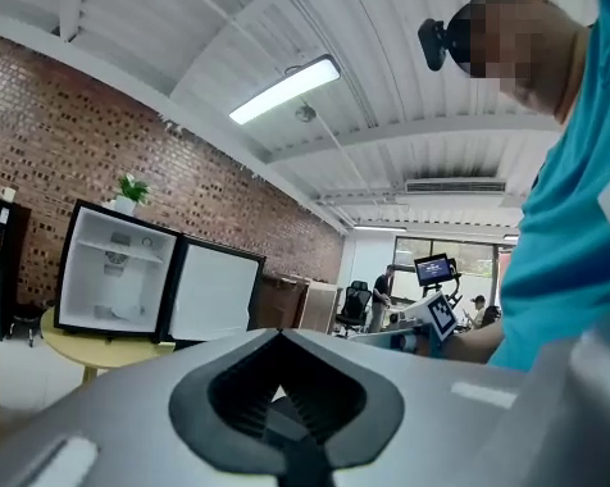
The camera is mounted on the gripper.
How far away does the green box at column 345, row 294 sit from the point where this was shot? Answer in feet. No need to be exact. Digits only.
Not in this picture.
At which pixel can you see the fridge, and how far away, in feet?
column 115, row 280, 2 feet
Depth of the surface at column 387, row 92 from the viewer? Answer in feet. No need to be exact. Digits only.
5
Along the viewing direction, how far away is the surface at column 292, row 76? Answer in feet. No need to be exact. Digits only.
4
